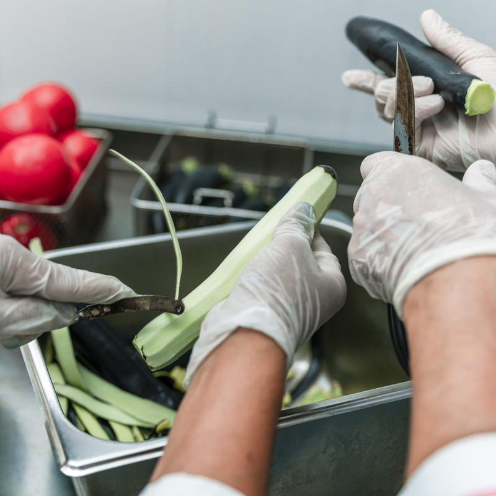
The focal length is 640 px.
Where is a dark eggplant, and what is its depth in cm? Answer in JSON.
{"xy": [119, 363], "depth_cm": 59.7}
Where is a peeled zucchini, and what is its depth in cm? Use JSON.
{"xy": [224, 279], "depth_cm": 51.3}
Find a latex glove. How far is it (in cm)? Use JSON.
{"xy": [279, 290], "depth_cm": 43.8}
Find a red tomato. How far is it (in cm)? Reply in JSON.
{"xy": [54, 103], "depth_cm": 80.0}
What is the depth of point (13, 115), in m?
0.752
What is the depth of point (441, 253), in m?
0.400
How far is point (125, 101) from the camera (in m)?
0.988
